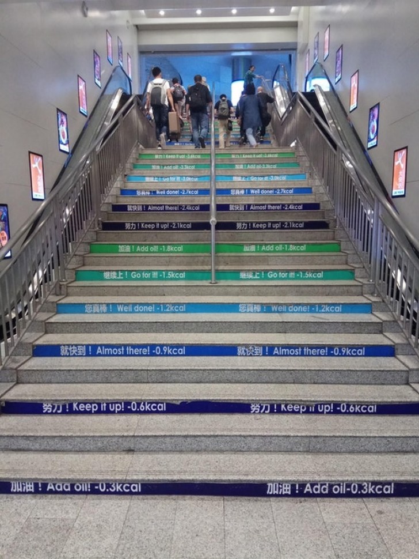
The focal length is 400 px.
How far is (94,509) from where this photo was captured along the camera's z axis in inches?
92.4

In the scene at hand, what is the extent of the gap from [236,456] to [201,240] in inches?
108

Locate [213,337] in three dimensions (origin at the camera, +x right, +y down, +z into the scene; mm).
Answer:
(37, 502, 3479)

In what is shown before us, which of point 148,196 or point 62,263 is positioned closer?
point 62,263

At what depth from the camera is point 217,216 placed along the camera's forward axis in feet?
17.0

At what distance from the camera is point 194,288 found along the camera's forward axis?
407cm

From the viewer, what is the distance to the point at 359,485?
2.41 m

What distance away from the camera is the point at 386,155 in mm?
5508

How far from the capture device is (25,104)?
4.91 metres

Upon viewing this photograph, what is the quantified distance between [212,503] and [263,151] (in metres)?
6.13

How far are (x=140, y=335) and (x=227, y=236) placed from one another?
1.82 metres

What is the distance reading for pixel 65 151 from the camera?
633 cm

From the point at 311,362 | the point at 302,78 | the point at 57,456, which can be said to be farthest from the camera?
the point at 302,78

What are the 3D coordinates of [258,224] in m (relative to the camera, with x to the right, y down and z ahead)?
(0.61, -0.68, 4.96)

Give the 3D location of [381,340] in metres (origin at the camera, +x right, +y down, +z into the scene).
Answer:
(1.45, 0.51, 3.38)

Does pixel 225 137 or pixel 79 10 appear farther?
pixel 225 137

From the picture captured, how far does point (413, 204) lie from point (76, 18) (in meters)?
6.34

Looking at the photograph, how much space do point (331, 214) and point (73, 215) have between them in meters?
3.16

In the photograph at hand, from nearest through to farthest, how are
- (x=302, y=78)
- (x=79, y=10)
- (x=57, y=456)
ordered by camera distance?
(x=57, y=456)
(x=79, y=10)
(x=302, y=78)

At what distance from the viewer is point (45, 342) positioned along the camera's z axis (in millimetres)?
3402

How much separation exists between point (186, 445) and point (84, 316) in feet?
5.52

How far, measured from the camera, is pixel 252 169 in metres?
6.49
